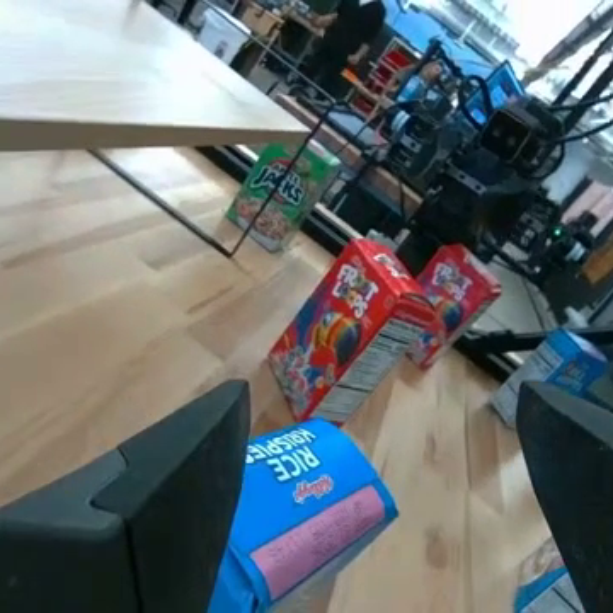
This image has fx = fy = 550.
Is the red box located at (361,320) more than 10 cm wide, edge to edge? Reply YES or NO.
=> NO.
What's the as-the-crow-flies distance from the blue box located at (315,509) to the green box located at (309,179)? Use cm. Digits only.
=> 48.3
What depth does the camera see the red box located at (361,320) at? Use cm. Digits only.
=> 37.3
